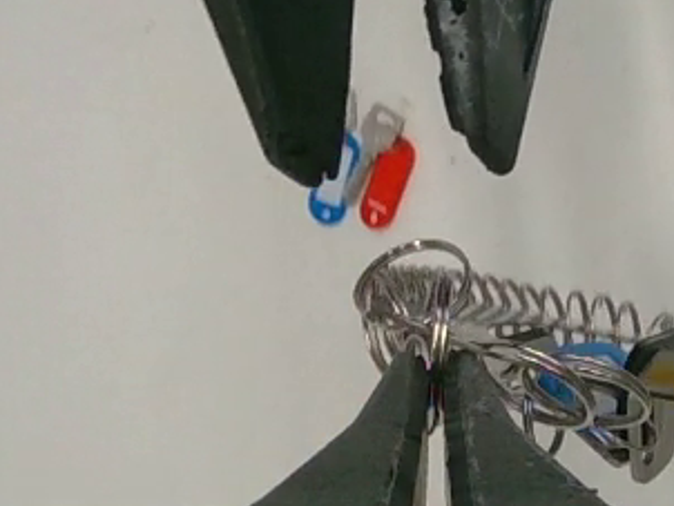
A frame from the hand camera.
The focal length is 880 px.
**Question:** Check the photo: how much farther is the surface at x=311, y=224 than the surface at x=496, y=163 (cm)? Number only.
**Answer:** 35.5

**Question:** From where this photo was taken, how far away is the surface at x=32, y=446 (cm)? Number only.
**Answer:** 63.0

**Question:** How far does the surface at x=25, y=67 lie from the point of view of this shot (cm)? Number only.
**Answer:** 64.6

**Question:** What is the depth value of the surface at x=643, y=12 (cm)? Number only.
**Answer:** 35.6

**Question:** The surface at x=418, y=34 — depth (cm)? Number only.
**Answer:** 43.1

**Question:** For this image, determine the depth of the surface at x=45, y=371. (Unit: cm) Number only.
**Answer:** 62.1

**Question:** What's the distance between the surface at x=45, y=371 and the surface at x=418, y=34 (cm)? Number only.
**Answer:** 35.8

